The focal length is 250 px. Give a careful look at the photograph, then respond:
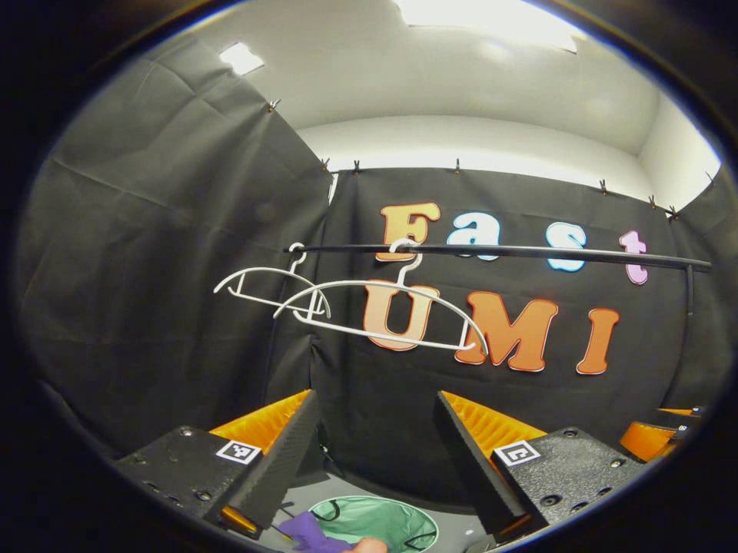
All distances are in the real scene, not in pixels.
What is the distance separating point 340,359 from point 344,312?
265mm

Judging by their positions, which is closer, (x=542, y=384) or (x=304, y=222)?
(x=542, y=384)

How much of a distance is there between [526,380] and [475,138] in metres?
2.010

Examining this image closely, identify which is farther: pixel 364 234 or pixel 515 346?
pixel 364 234

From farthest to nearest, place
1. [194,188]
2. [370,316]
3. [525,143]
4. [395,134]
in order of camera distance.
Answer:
1. [395,134]
2. [525,143]
3. [370,316]
4. [194,188]

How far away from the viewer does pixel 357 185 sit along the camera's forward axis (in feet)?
4.286

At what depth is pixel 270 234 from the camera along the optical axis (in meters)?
0.917

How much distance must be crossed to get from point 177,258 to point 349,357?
0.892 meters

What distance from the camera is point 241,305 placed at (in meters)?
0.800

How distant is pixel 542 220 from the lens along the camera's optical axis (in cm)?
89.2

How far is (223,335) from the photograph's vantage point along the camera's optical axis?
71.0cm

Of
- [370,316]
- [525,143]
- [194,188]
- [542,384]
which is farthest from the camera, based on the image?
[525,143]

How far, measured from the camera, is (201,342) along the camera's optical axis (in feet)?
2.021

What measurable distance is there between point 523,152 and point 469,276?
1412 millimetres

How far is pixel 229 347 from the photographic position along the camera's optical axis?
2.413 ft

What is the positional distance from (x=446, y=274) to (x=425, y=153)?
137.3 centimetres

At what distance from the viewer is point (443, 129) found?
1.777 meters

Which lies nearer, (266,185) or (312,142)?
(266,185)

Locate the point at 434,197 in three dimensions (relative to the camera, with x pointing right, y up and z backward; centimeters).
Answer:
(32.6, 45.4, -114.2)

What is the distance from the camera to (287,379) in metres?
1.028

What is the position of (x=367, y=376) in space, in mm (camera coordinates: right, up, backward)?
(-13, -528, -1055)

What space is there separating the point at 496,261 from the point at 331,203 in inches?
36.27

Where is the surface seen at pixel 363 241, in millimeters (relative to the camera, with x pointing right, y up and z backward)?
(-29, 199, -1218)
